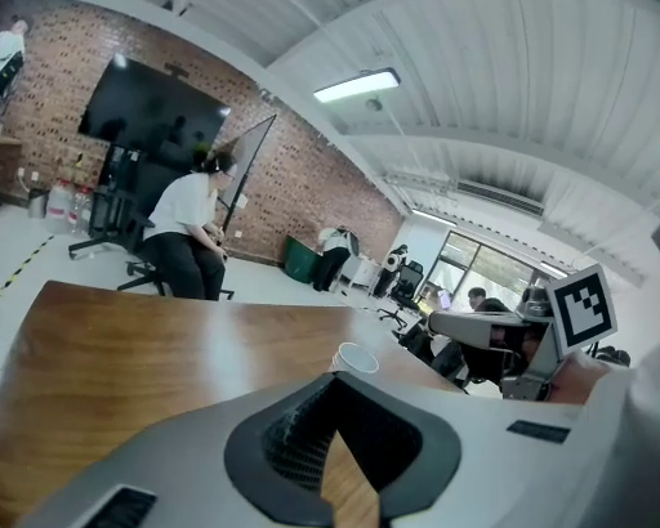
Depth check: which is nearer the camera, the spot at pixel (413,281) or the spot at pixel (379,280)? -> The spot at pixel (413,281), it seems.
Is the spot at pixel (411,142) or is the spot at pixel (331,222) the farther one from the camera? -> The farther one is the spot at pixel (331,222).
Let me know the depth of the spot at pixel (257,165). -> 2.54 meters, roughly.
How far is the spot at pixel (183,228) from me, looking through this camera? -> Its depth is about 1.12 meters.
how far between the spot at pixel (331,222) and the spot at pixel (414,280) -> Straight line: 2.01 meters.
